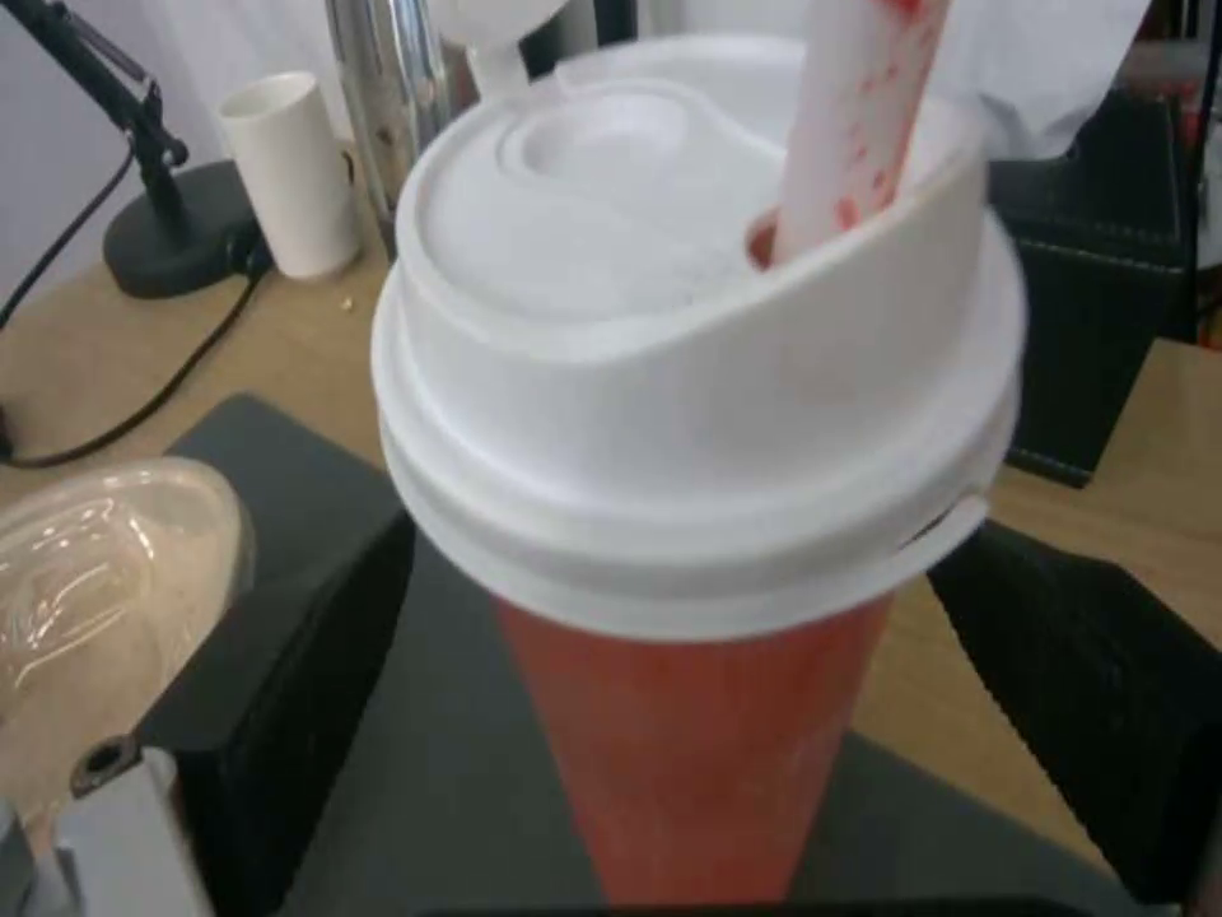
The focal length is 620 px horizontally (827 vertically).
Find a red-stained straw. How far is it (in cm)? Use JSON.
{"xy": [845, 119], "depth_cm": 5.4}
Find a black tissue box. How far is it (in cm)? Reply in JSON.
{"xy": [1082, 307], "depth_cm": 25.3}
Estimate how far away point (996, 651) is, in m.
0.100
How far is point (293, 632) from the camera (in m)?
0.085
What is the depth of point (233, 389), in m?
0.406
